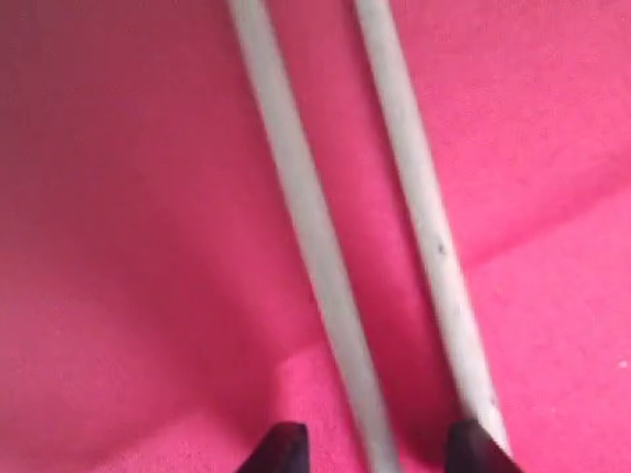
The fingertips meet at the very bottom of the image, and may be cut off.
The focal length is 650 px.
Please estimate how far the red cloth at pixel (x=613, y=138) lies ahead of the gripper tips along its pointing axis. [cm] Roughly 1.0 cm ahead of the tips.
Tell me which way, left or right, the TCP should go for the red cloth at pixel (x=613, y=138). Right, no doubt.
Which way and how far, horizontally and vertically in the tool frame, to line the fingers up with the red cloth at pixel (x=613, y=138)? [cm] Move 4.0 cm to the right and 5.7 cm up.
